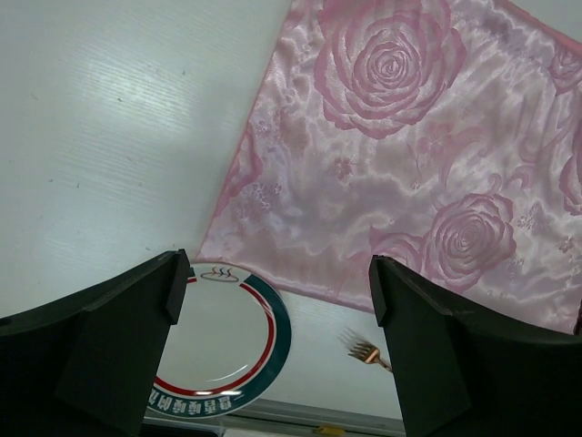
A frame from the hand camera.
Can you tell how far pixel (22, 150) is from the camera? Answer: 12.7 inches
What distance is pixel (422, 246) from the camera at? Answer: 17.5 inches
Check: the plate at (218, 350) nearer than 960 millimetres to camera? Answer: yes
